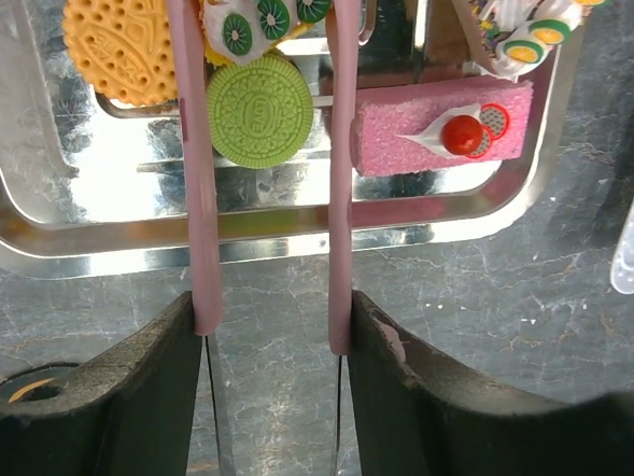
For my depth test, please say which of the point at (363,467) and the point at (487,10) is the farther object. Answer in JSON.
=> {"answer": "point at (487,10)"}
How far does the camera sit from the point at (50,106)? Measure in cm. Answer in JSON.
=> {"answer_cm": 17.3}
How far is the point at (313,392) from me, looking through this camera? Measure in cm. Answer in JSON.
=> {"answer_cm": 26.4}
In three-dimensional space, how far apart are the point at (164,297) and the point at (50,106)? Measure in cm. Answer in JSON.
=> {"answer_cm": 9.7}
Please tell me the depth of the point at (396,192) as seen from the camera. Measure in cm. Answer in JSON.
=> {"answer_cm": 22.0}
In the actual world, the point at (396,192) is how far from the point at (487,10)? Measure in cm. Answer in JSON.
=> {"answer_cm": 8.3}
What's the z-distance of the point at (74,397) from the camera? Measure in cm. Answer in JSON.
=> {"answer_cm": 6.6}
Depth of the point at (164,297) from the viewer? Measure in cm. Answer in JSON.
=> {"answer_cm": 21.9}
